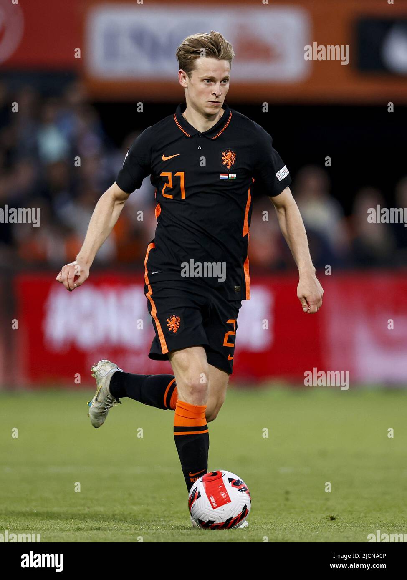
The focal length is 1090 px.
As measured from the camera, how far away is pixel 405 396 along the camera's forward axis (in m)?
13.6

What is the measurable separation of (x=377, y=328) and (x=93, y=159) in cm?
455

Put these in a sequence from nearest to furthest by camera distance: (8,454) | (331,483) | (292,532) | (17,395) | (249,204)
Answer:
(292,532) < (249,204) < (331,483) < (8,454) < (17,395)

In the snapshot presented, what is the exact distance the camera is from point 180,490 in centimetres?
739

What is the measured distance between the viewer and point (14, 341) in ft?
44.4

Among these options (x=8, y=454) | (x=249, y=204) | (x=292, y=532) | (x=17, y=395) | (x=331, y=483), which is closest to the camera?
(x=292, y=532)

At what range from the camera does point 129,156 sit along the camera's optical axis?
6.27m

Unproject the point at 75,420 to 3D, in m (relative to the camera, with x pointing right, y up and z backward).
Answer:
(-1.36, -1.39, -11.55)

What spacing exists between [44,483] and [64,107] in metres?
8.82

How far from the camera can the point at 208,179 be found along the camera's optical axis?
6098 mm

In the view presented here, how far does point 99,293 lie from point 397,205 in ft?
26.1

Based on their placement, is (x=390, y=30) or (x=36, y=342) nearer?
(x=36, y=342)

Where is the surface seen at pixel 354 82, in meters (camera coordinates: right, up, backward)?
(2.36, 3.24, -16.95)

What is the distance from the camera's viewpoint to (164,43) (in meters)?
16.1

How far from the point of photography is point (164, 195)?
6.21 meters

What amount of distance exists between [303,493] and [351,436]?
3.15 m

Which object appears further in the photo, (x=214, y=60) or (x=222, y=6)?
(x=222, y=6)

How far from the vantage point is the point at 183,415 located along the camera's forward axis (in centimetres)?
591

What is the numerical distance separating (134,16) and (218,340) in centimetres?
1084

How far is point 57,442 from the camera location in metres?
9.88

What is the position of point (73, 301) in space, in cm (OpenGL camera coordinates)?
(-164, -15, -1375)

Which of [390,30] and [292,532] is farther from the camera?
[390,30]
